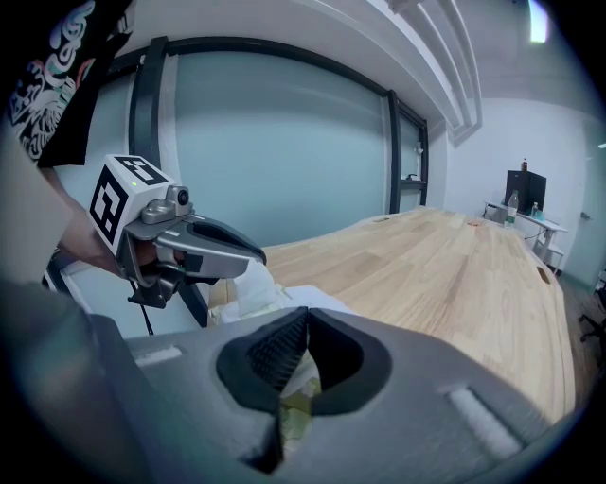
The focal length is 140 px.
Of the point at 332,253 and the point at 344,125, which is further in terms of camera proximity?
the point at 344,125

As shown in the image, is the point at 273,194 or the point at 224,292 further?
the point at 273,194

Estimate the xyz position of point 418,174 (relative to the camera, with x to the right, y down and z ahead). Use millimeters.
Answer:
(1549, -864, 1548)

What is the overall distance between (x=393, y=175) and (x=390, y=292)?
1332mm

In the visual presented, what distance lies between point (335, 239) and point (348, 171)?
2.421ft

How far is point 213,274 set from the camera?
12.2 cm

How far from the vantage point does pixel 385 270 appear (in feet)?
0.92

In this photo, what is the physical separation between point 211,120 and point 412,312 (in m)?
0.97

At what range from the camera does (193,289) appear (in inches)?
22.71

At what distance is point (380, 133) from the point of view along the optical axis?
1.02 meters

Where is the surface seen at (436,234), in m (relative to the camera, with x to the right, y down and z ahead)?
(0.492, -0.012, 0.428)

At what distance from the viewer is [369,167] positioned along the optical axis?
106.3 cm

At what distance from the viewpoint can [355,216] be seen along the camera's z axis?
113.8 centimetres

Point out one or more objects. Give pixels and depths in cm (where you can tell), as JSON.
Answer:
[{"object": "pack", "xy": [302, 296], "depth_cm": 17.2}, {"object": "desk", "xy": [454, 274]}]

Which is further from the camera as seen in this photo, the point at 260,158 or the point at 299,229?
the point at 299,229

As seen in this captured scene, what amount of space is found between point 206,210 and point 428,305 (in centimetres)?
86.1

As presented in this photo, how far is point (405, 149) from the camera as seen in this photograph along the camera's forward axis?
49.86 inches

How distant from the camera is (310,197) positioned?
0.89m
